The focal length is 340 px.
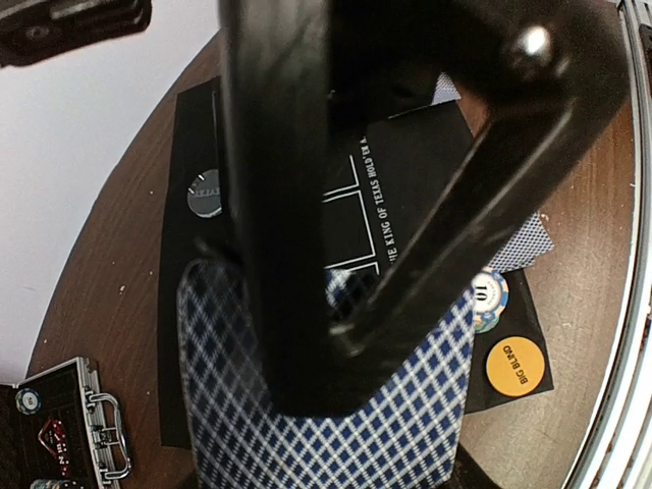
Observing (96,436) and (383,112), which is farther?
(96,436)

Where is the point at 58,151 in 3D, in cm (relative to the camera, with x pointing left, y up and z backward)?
(42.0, 15.6, -38.6)

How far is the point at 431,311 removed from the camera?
50mm

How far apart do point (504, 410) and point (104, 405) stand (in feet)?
1.44

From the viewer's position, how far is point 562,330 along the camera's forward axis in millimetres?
244

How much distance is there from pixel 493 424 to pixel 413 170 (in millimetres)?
245

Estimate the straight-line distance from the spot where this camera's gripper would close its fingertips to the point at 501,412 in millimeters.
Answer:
211

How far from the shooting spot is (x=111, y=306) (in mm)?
378

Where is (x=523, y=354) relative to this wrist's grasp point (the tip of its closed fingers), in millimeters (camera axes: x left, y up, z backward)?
(-148, -27, -144)

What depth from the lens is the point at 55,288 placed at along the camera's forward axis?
16.98 inches

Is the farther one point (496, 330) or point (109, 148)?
point (109, 148)

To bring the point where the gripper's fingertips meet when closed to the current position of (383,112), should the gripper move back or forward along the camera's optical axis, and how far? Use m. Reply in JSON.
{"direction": "forward", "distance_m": 0.020}

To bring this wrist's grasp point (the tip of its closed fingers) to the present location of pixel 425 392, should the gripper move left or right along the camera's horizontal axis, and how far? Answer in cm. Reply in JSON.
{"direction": "right", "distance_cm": 1.7}

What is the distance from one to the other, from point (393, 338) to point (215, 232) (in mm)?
345

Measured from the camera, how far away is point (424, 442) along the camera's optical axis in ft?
0.20

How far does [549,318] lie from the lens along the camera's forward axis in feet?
0.82

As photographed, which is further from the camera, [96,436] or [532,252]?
[96,436]

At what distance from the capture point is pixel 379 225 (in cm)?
31.7

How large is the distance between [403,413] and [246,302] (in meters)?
0.04

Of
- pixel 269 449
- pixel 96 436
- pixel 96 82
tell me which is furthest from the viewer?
pixel 96 82

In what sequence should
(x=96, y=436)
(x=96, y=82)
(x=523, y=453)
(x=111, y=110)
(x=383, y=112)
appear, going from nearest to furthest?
(x=383, y=112)
(x=523, y=453)
(x=96, y=436)
(x=96, y=82)
(x=111, y=110)

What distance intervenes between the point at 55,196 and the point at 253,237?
567 millimetres

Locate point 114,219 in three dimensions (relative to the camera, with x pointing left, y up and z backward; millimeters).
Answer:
(326, 51, -431)

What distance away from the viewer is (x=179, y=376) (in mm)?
306

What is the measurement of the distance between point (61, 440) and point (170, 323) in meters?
0.27

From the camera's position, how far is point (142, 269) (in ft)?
1.26

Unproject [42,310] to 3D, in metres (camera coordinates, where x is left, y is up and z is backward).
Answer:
(0.484, -0.092, -0.417)
